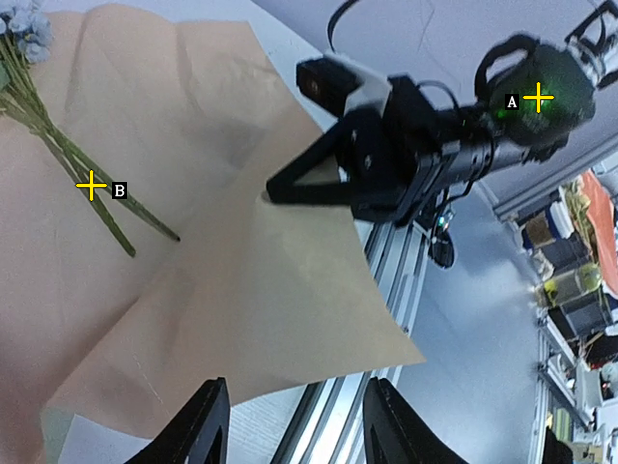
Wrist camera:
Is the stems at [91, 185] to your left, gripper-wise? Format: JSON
{"answer": true}
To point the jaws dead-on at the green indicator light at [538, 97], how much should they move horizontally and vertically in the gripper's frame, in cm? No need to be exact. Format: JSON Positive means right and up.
{"right_cm": 14, "up_cm": 9}
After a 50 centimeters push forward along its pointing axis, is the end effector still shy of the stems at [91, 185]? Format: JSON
{"answer": false}
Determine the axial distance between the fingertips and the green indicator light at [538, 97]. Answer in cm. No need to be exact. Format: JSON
{"answer_cm": 10}
